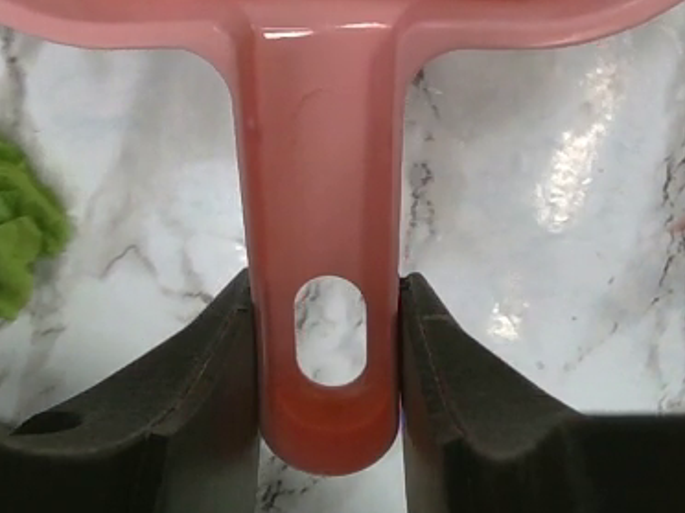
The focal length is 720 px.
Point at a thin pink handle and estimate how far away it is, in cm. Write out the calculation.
Position in the image: (317, 98)
Opposite edges: (248, 253), (396, 247)
Size in the image = sqrt((396 - 248)^2 + (253 - 247)^2) = 148 px
True size: about 2.5 cm
Distance = focal length * true size / size in the image = 720 * 2.5 / 148 = 12.2 cm
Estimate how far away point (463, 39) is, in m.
0.107
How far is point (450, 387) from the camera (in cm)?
8.6
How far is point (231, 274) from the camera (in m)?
0.230
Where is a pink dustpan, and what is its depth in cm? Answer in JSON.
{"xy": [317, 61], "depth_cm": 11.1}
